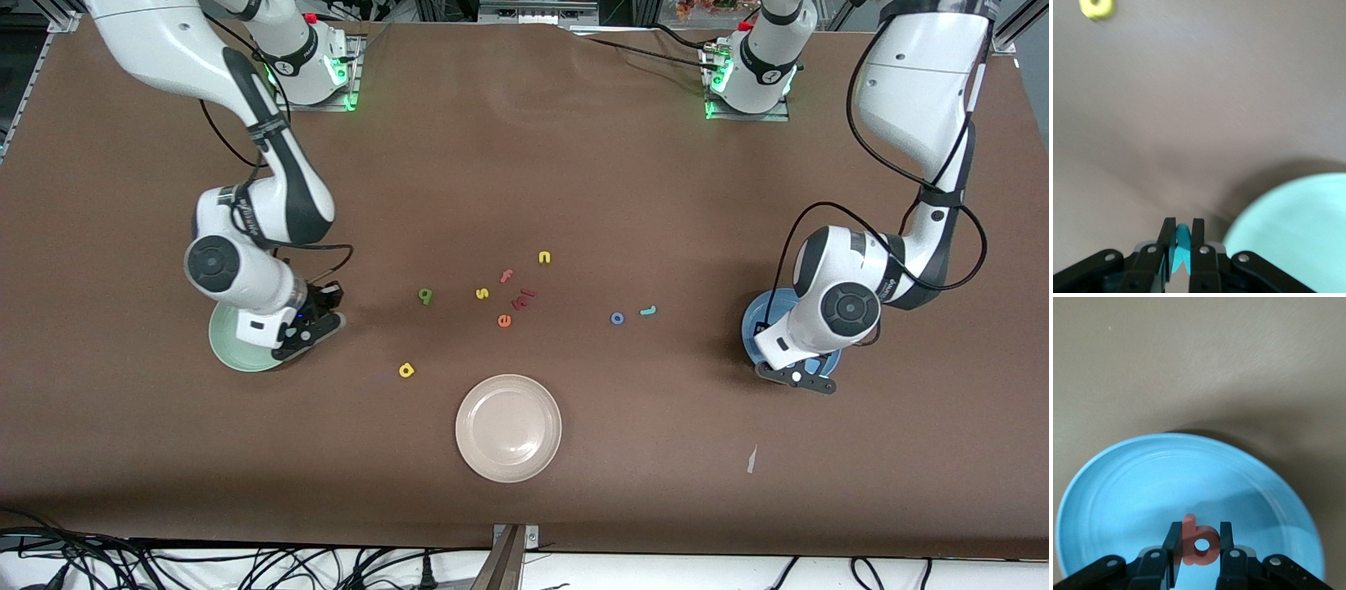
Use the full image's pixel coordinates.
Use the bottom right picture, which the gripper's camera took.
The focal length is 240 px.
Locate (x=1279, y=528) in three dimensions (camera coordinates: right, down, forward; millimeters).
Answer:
(57, 61, 165)

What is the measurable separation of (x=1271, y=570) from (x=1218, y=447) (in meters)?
0.074

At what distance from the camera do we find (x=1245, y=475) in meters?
0.159

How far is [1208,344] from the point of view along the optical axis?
0.155 m

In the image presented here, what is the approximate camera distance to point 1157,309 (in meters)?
0.157

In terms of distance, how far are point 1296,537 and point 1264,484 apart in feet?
0.147

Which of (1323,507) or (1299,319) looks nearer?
(1299,319)

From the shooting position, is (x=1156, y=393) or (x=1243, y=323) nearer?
(x=1243, y=323)

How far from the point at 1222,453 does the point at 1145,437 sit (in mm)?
51

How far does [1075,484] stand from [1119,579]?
0.299 feet

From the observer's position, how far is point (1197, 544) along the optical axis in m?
0.155

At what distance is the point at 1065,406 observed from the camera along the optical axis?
188 millimetres

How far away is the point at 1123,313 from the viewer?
0.162 m

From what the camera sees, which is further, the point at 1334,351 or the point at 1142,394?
the point at 1142,394

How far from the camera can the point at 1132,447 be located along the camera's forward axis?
16.3cm

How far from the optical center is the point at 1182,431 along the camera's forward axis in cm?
17.2

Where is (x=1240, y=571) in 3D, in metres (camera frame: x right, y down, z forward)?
(0.018, 0.055, 0.100)
